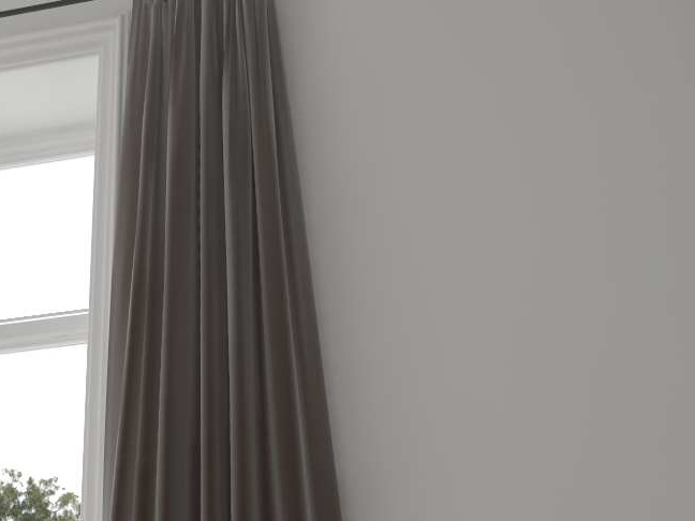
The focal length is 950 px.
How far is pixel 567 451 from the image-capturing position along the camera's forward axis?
6.23ft

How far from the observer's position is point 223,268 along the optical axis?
2089 millimetres

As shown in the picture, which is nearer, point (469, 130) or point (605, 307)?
point (605, 307)

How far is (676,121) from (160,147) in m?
1.18

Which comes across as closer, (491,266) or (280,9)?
(491,266)

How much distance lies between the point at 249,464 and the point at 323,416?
21cm

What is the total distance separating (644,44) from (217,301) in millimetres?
1166

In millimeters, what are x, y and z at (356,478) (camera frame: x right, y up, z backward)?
(19, -447, -1932)

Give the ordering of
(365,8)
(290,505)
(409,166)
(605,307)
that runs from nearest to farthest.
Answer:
(290,505) < (605,307) < (409,166) < (365,8)

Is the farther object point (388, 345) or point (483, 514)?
point (388, 345)

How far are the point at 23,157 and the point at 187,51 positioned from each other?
2.62 ft

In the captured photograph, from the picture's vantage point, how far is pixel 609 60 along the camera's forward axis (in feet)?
7.50

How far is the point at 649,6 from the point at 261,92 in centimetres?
94

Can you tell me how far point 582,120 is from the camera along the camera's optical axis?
7.31ft

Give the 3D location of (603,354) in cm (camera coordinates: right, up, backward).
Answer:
(52, -19, -198)

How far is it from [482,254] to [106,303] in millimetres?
870

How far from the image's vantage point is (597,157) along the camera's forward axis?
2180mm

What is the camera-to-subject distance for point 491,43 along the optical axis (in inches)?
92.8

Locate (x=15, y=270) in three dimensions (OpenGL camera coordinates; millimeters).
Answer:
(-956, -29, -2690)

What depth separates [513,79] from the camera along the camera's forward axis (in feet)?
7.55

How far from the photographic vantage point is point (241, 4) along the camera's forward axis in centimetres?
241

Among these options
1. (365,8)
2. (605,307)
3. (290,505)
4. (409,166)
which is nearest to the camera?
(290,505)

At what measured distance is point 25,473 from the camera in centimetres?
242
